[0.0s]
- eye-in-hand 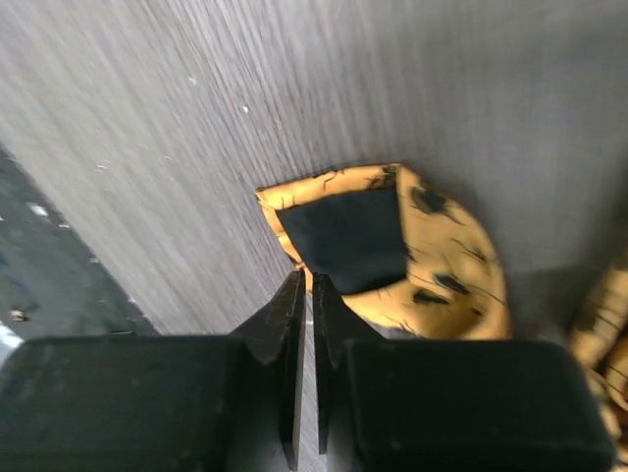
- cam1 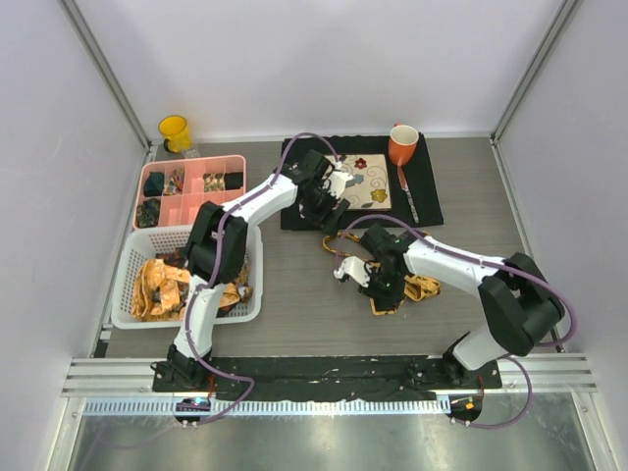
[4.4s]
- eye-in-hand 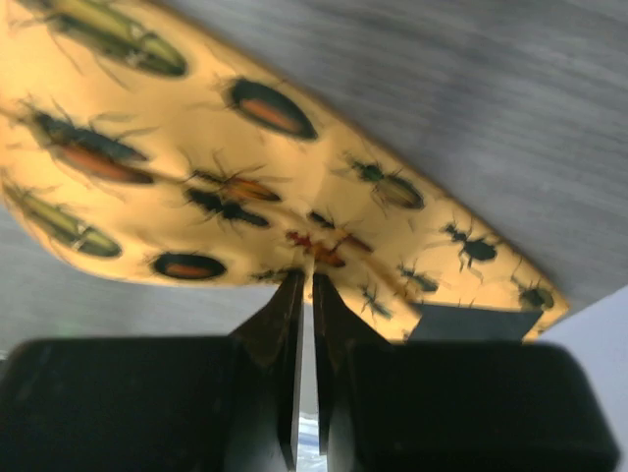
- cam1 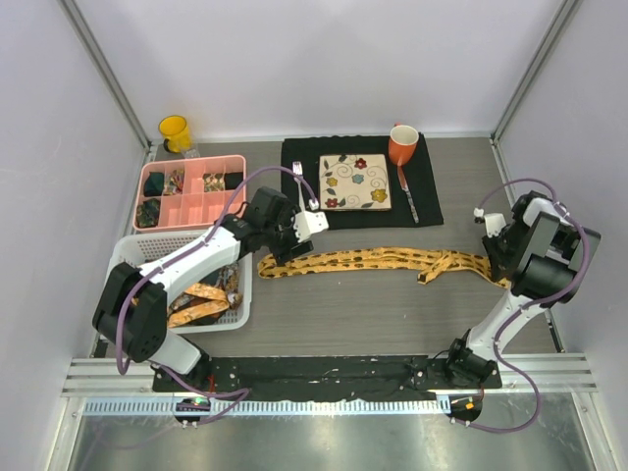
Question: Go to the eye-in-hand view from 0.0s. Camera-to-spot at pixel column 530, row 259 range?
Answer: 5.7 inches

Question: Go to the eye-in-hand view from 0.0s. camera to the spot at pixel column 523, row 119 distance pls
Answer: 4.5 inches

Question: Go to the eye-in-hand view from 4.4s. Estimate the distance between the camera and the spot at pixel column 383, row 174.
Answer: 4.2 inches

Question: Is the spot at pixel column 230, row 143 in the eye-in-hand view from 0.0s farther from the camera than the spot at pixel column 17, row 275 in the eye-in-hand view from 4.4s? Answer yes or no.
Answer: no

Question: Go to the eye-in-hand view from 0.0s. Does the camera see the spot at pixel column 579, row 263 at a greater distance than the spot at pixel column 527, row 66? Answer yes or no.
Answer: yes

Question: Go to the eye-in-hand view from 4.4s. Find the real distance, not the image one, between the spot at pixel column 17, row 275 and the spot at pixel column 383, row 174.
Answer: 7.0 inches

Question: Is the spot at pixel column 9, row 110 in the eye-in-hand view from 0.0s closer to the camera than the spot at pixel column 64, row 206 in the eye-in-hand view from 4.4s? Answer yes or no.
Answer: no

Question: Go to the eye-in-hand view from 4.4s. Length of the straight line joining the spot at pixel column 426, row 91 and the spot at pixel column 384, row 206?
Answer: 1.4 inches

